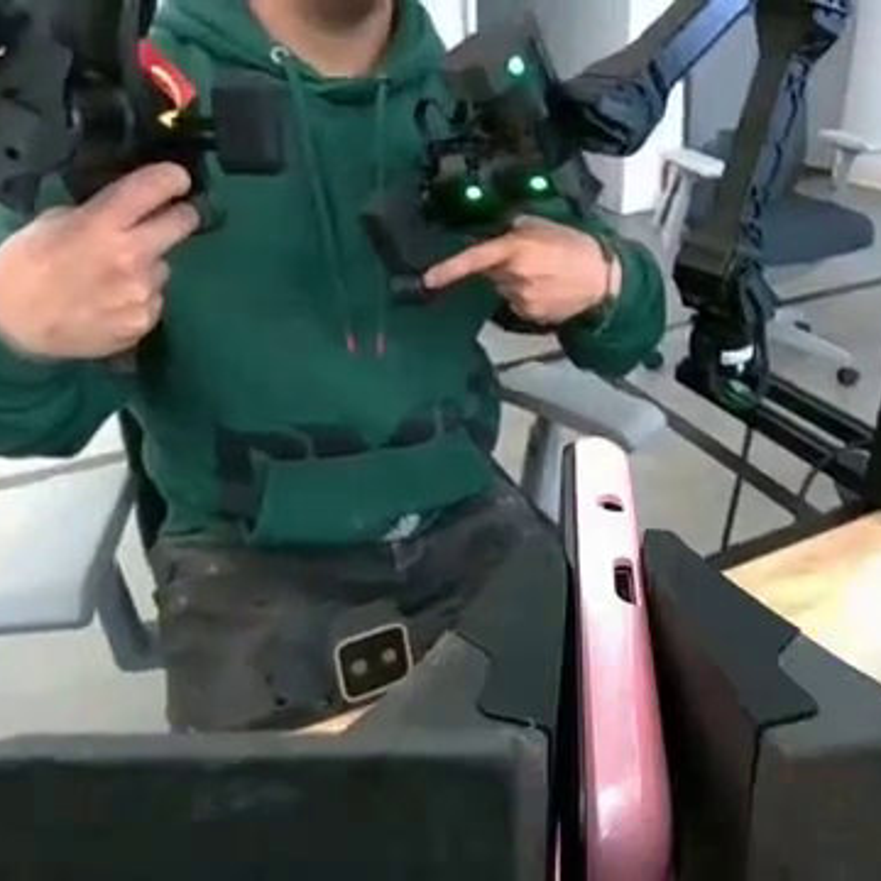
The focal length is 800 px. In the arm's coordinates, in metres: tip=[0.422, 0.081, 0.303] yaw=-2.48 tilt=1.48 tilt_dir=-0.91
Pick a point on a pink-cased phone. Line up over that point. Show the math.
Pink-cased phone: at (600, 639)
Spot straight below the gripper: (616, 574)
Error right in the picture ≈ -0.005 m
Error up in the picture ≈ -0.024 m
Picture right, in the arm's axes = (cos(yaw), sin(yaw)) = (cos(-2.48), sin(-2.48)) = (-0.789, -0.614)
Picture up, in the arm's axes = (-sin(yaw), cos(yaw)) = (0.614, -0.789)
Move = error right × picture right + error up × picture up = -0.005 × (-0.789, -0.614) + (-0.024) × (0.614, -0.789) = (-0.011, 0.022) m
New position = tip + move = (0.422, 0.081) + (-0.011, 0.022) = (0.411, 0.103) m
Distance to move = √((-0.011)² + 0.022²) = 0.025 m
Lined up before moving (within 0.02 m)? 0.025 ≥ 0.02, so no
